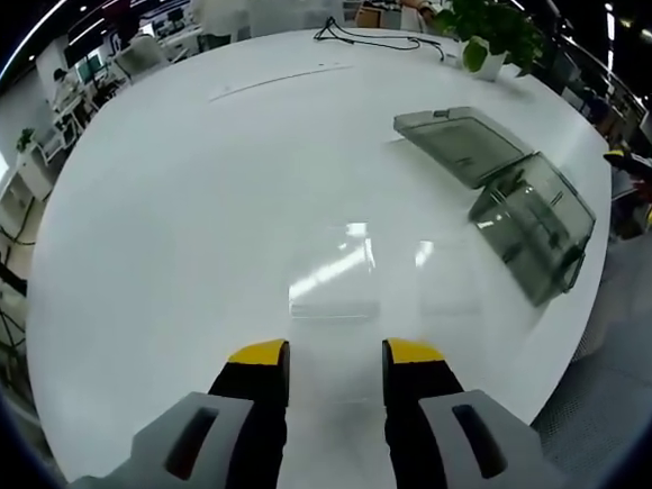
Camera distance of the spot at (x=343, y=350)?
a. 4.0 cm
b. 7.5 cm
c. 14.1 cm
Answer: c. 14.1 cm
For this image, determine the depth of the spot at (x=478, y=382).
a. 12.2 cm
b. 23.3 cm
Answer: a. 12.2 cm
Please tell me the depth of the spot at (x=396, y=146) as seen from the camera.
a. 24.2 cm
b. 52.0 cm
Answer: a. 24.2 cm
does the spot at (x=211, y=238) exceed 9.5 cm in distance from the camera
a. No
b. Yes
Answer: b. Yes
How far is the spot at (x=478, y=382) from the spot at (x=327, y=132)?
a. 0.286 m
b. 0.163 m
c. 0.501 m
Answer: a. 0.286 m
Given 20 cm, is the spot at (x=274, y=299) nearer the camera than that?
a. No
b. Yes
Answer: b. Yes
